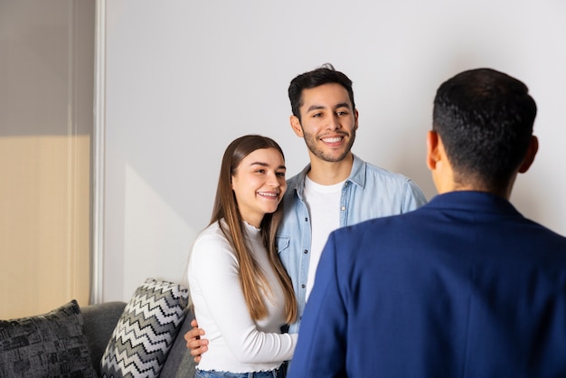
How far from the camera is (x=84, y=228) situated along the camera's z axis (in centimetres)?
415

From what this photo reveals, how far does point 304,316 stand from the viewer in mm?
1264

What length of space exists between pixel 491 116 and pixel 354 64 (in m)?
1.79

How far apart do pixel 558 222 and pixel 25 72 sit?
2.86m

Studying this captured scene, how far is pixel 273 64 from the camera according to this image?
10.6 feet

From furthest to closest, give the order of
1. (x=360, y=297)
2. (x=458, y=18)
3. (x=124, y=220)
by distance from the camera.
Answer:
1. (x=124, y=220)
2. (x=458, y=18)
3. (x=360, y=297)

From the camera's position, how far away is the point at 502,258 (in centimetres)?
113

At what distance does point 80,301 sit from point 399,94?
2.45m

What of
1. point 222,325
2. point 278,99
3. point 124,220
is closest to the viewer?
point 222,325

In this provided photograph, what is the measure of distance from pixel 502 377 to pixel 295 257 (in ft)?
4.37

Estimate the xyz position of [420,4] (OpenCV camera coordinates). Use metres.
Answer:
(0.54, -0.73, 2.70)

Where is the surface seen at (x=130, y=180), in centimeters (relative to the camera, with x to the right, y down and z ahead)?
(-89, -5, 399)

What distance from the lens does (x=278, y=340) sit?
2.15 meters

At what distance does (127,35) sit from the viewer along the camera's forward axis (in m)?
4.01

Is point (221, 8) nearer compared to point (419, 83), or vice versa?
point (419, 83)

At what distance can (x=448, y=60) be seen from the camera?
8.58 ft

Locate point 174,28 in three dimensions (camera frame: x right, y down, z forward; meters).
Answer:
(-0.59, -0.87, 3.72)

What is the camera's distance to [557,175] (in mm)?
2320

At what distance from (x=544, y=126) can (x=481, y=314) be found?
1408 mm

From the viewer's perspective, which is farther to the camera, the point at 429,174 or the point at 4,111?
the point at 4,111

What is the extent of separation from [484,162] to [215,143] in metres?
2.42

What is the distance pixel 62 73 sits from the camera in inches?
157

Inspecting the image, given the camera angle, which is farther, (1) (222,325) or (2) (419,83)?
(2) (419,83)
